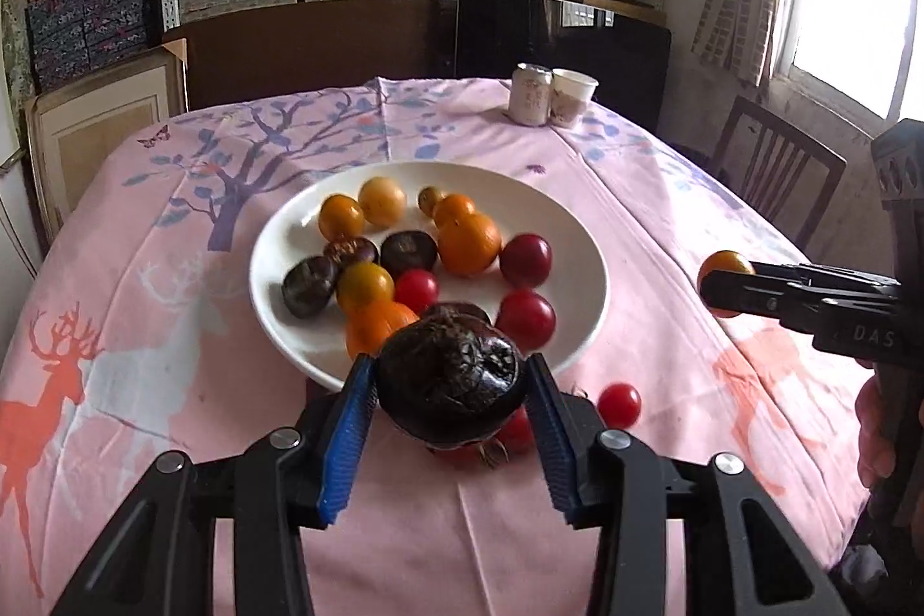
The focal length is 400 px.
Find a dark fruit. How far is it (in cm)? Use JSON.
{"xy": [450, 380], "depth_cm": 9.9}
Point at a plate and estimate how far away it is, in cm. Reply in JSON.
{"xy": [583, 235], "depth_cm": 30.6}
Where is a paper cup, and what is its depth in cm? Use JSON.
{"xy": [571, 97], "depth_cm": 55.2}
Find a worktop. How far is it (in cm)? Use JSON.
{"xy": [428, 551], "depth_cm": 15.6}
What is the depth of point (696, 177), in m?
0.485
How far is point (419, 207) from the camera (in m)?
0.346
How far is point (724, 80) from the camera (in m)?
1.163
